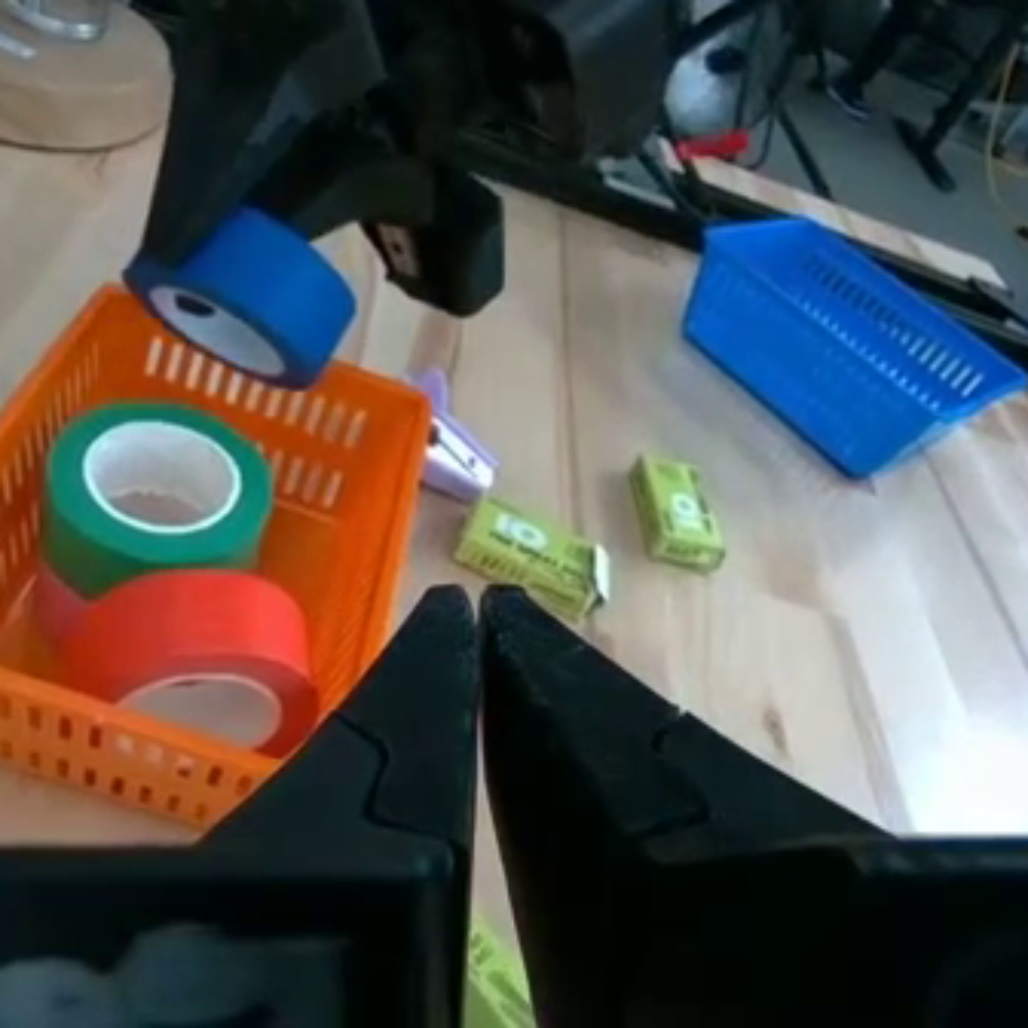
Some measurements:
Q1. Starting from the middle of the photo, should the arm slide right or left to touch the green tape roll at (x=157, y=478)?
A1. Left.

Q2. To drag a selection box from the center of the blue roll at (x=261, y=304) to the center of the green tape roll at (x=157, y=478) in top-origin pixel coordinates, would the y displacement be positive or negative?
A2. Positive.

